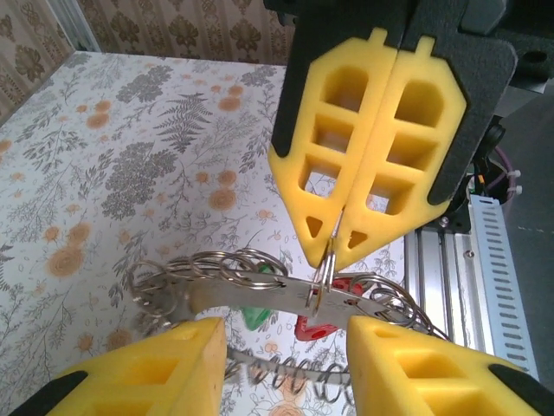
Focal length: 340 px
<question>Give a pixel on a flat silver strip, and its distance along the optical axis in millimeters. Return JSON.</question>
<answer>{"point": [260, 293], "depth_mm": 114}</answer>
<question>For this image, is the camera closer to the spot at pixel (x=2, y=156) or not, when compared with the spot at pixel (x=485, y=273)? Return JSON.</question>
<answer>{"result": false}</answer>
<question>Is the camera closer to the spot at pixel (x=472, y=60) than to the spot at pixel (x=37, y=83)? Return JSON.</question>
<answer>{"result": true}</answer>
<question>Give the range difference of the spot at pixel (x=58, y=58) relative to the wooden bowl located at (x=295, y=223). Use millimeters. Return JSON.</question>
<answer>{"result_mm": null}</answer>
